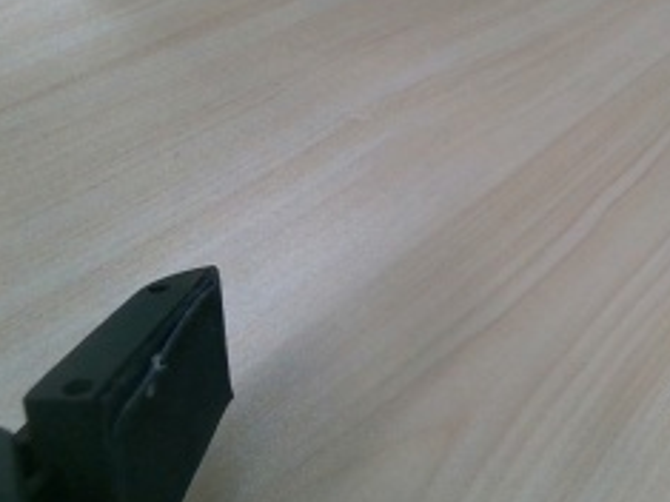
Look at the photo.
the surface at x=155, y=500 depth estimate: 0.075 meters
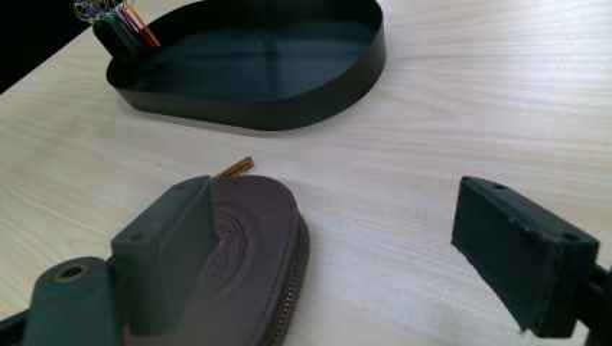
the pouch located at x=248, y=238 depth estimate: 0.156 meters
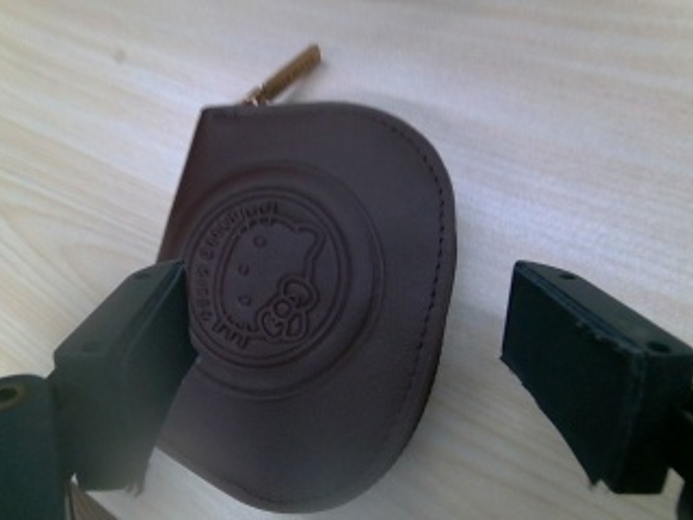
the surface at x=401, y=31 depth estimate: 0.155 meters
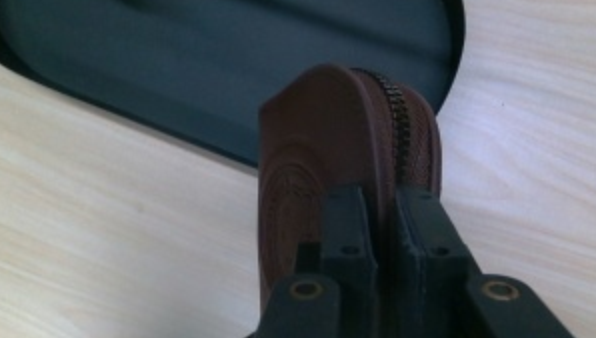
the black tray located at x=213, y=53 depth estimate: 0.267 meters
